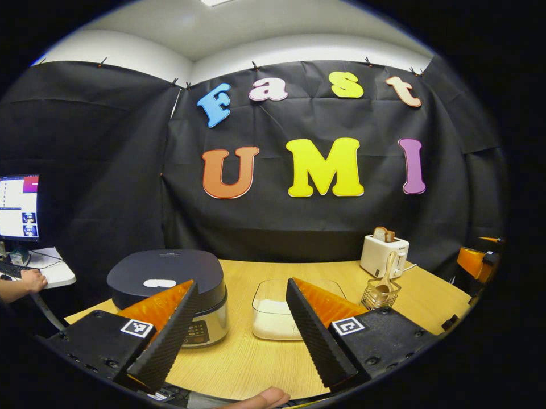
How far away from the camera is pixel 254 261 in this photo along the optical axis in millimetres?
837

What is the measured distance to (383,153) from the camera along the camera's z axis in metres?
0.662

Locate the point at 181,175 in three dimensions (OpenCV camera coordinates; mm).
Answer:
(-487, -183, 870)

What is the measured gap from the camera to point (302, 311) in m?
0.099

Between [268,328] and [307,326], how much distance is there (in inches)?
10.44

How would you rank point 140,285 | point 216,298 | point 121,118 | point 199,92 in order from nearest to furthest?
point 140,285
point 216,298
point 121,118
point 199,92

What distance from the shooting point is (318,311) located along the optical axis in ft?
0.306

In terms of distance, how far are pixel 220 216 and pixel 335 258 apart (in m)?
0.593

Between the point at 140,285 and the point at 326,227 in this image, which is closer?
the point at 140,285

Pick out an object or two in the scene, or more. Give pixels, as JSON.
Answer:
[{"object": "pale release button", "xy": [158, 282]}, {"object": "light wooden table", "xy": [235, 353]}, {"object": "monitor", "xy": [10, 207]}]

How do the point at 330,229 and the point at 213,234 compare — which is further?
the point at 213,234

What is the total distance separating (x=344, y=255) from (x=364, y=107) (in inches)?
31.52

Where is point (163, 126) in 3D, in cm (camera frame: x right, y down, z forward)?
(-66.3, -56.4, 87.9)

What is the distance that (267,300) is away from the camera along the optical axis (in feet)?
1.198

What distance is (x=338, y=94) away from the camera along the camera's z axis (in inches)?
27.47

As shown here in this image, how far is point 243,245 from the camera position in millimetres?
832

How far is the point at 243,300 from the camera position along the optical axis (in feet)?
1.490

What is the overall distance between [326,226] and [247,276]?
405 mm
